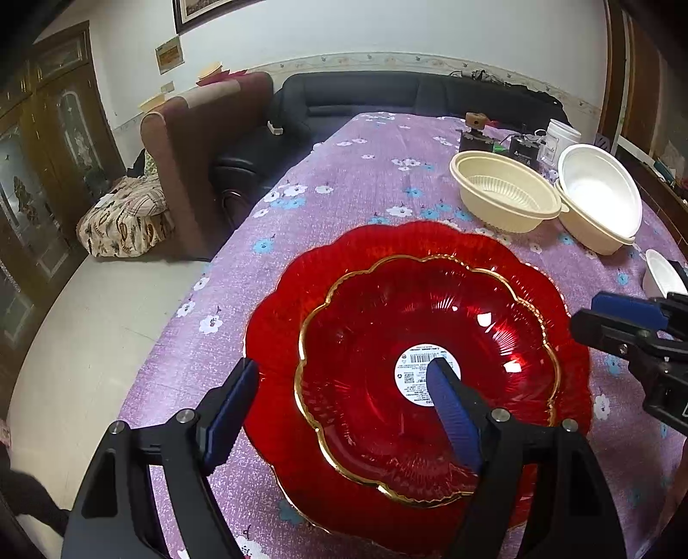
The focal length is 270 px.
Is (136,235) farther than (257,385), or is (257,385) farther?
(136,235)

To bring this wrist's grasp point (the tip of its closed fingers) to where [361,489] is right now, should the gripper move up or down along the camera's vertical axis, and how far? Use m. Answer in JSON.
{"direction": "down", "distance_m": 0.056}

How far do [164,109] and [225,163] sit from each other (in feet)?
1.445

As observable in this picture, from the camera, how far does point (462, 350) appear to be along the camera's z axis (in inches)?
6.47

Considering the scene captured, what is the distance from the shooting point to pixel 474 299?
0.176 m

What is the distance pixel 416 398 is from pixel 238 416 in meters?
0.107

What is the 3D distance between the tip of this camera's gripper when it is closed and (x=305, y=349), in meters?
0.027

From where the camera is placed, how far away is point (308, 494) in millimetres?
86

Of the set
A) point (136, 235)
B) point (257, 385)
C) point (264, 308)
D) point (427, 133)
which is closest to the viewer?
point (257, 385)

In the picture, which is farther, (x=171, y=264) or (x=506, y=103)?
(x=171, y=264)

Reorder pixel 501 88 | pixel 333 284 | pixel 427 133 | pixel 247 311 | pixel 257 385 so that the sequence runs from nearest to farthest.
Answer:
pixel 257 385, pixel 333 284, pixel 247 311, pixel 427 133, pixel 501 88

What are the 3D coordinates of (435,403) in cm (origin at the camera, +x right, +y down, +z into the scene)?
(3.9, 4.8, 10.0)

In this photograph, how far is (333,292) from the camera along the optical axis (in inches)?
6.58

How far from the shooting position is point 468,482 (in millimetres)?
94

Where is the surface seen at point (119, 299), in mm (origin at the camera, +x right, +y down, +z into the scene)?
(-1484, 62, 1289)

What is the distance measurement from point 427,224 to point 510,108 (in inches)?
60.98

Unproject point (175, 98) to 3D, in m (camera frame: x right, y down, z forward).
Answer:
(-0.757, -0.861, 0.769)

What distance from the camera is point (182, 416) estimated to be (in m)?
0.068

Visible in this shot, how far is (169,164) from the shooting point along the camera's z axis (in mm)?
912

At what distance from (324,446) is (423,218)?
0.244 metres

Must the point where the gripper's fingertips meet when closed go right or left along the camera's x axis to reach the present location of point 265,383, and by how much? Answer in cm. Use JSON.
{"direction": "left", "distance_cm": 3.9}

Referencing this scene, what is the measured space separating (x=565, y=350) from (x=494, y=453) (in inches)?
4.80

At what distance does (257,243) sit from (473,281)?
19.6cm

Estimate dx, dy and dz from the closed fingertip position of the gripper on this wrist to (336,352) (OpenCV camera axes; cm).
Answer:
(-0.4, 0.4, 2.9)

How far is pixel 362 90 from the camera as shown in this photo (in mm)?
1180

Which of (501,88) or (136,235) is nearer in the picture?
(501,88)

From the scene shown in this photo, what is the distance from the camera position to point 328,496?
88 millimetres
